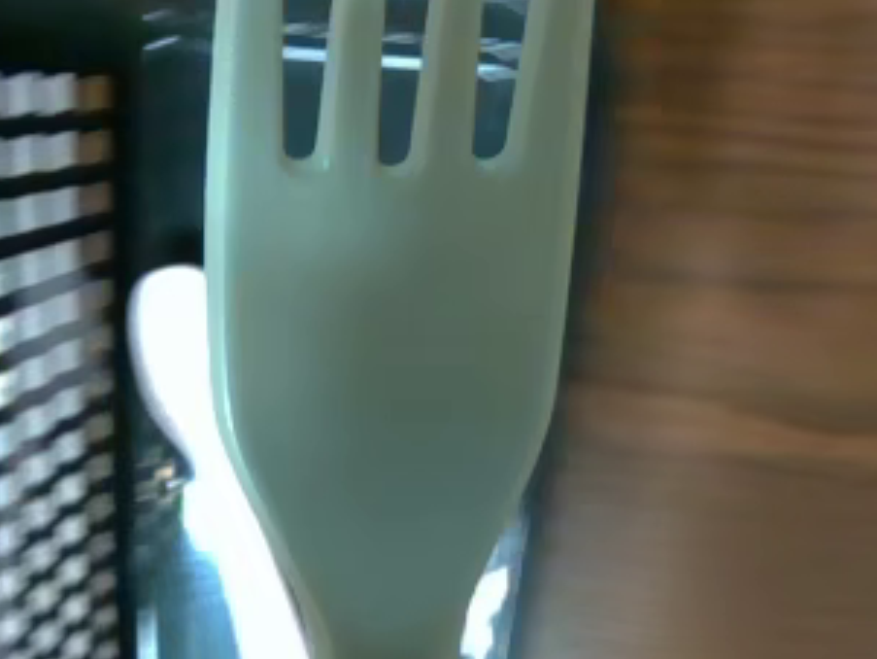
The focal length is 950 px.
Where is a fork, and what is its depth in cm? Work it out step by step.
Location: (371, 468)
Endpoints: (228, 451), (530, 472)
Size in pixels = √((530 − 228)² + (472 − 451)²) = 303 px
Real size ≈ 2.4 cm
Depth = focal length × real size / size in pixels = 950 × 2.4 / 303 = 7.5 cm
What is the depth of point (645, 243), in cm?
23.9
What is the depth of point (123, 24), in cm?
22.5
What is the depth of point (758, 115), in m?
0.22
